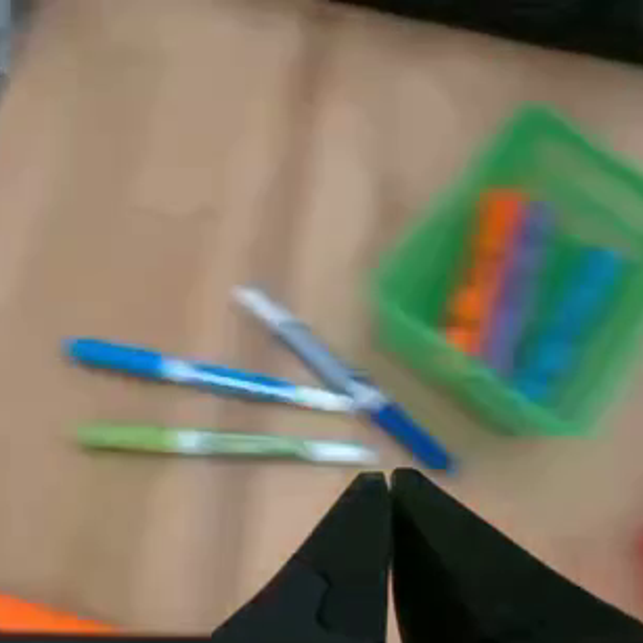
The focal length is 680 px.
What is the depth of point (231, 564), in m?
0.28
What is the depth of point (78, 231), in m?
0.33
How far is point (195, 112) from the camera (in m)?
0.36
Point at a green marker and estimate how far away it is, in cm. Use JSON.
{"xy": [132, 438], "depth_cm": 29.3}
